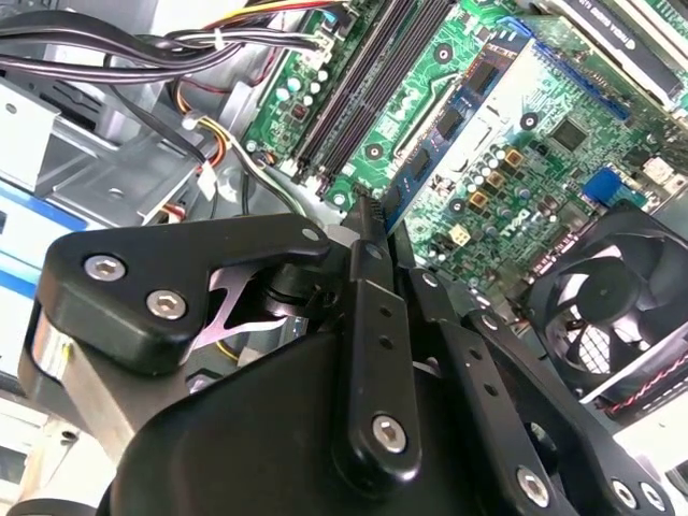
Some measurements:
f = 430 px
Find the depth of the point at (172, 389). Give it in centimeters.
7.2

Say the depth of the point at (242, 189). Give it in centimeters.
32.2

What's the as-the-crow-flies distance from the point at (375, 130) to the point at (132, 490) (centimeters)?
26.8

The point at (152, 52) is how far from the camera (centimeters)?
20.1

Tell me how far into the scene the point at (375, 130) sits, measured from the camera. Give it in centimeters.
29.0

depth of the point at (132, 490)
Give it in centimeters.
5.1

